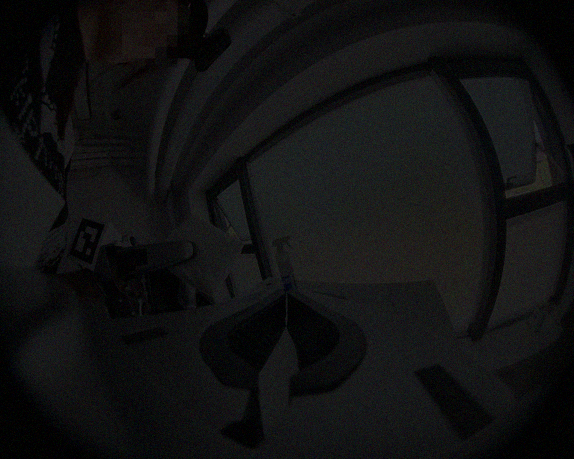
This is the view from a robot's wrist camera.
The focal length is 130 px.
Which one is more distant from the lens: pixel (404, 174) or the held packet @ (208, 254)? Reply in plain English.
Seen from the camera, of pixel (404, 174) and the held packet @ (208, 254) the further one is pixel (404, 174).
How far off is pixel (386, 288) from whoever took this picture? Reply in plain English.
In this image, the depth of pixel (386, 288) is roughly 39 cm.
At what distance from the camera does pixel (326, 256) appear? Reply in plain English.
Judging by eye, pixel (326, 256) is 91 cm from the camera.
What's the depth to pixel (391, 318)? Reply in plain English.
Seen from the camera, pixel (391, 318) lies at a depth of 26 cm.
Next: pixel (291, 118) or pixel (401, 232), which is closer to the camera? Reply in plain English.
In this photo, of pixel (291, 118) and pixel (401, 232), the one closer to the camera is pixel (401, 232).
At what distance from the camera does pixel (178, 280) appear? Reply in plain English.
Along the camera's viewing axis, pixel (178, 280) is 17 cm out.
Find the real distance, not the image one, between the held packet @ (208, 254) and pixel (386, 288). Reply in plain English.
The distance of the held packet @ (208, 254) from pixel (386, 288) is about 53 cm.
